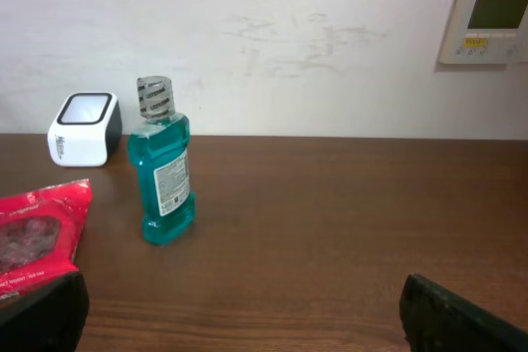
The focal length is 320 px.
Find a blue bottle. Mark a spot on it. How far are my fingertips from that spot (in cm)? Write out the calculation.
Where the fingertips would meet: pixel (241, 290), depth ≈ 9.5 cm
Blue bottle: pixel (159, 138), depth ≈ 30.1 cm
Ahead = object depth − fingertip depth = 30.1 − 9.5 = 20.6 cm
Right of the fingertips ≈ -7.6 cm
Down from the fingertips ≈ -6.6 cm
Distance = √(ahead² + right² + down²) = √(20.6² + (-7.6)² + (-6.6)²) = 22.9 cm
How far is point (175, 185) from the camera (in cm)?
33.9
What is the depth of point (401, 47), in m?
0.543
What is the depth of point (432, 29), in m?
0.527
